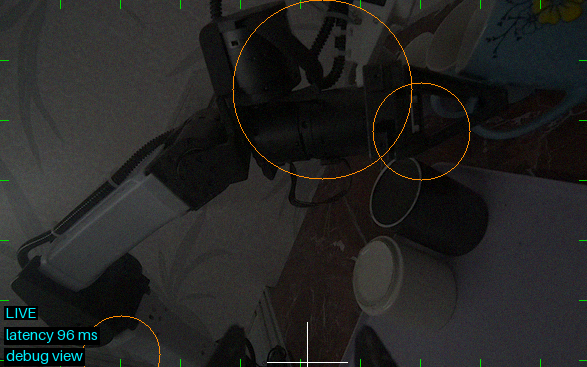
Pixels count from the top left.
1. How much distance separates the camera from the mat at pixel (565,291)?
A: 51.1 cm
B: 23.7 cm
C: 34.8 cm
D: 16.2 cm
B
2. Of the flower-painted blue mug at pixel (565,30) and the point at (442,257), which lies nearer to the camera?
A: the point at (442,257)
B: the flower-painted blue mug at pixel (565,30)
B
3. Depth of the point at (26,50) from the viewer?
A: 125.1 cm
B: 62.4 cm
B
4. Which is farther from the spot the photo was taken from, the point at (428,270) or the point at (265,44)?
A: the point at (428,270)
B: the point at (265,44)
A
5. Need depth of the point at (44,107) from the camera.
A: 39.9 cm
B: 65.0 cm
B
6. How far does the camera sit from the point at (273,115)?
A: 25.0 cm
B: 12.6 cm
A
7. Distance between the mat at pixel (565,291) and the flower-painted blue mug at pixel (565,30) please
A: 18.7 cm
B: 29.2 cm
A
